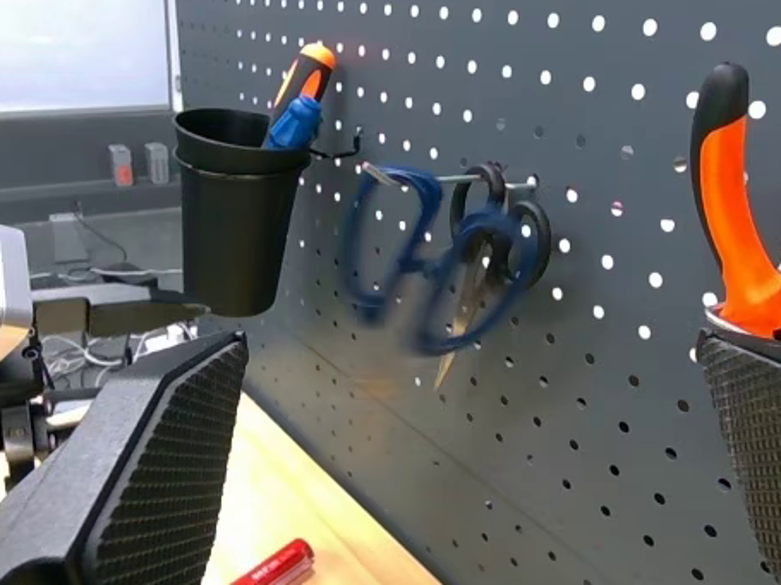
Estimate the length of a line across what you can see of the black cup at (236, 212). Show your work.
True size ≈ 6.7 cm
Edge pixels: (182, 212), (290, 212)
Apparent size = 290 − 182 = 108 px
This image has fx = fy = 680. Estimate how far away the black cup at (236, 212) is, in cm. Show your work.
Depth = focal length × true size ÷ apparent size = 680 × 6.7 ÷ 108 = 42.2 cm
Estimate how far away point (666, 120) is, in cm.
25.3
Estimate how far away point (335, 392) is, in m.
0.534
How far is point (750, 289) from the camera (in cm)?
19.9
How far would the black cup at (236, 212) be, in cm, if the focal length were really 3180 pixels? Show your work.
Depth = focal length × true size ÷ apparent size = 3180 × 6.7 ÷ 108 = 197.3 cm
